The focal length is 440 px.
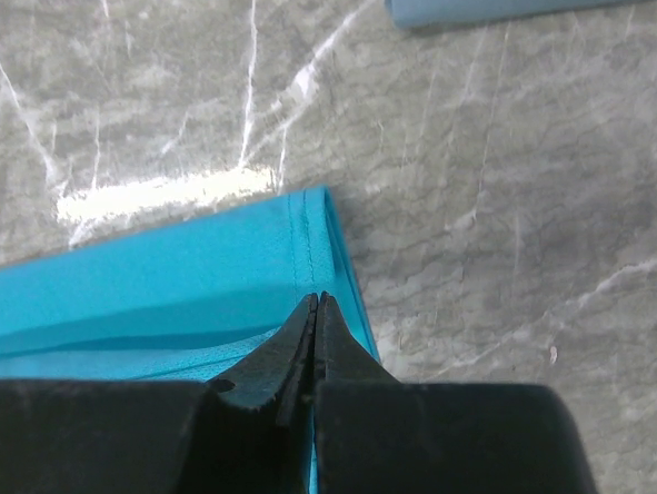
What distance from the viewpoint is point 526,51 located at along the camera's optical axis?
205mm

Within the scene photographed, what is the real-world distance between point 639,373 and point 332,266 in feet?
0.555

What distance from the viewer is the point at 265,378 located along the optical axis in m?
0.079

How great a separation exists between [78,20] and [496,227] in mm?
233

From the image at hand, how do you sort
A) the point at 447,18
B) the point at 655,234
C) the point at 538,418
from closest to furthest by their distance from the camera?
the point at 538,418 → the point at 447,18 → the point at 655,234

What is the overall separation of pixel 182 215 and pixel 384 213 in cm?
10.4

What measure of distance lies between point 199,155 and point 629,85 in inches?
8.29

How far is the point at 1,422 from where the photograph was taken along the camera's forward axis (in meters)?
0.032

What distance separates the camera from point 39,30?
8.72 inches

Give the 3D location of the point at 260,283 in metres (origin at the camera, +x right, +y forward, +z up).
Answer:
(-0.032, 0.210, -0.017)

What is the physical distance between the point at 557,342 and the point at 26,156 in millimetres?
293

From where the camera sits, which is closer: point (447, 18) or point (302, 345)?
point (302, 345)

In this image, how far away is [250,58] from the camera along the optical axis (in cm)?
21.5

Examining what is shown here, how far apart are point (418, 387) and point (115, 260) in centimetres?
22.4

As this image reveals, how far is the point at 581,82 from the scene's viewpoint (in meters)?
0.204

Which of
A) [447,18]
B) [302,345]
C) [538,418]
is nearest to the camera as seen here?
[538,418]

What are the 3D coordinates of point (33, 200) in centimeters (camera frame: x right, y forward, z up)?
(-15.7, 23.4, 2.5)

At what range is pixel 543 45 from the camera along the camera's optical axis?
0.204 metres

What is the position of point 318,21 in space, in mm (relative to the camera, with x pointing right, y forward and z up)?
(-5, 210, 108)

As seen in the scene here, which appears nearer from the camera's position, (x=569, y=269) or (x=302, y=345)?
(x=302, y=345)

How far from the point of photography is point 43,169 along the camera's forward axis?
231mm

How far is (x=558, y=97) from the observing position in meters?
0.206

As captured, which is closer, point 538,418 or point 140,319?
point 538,418
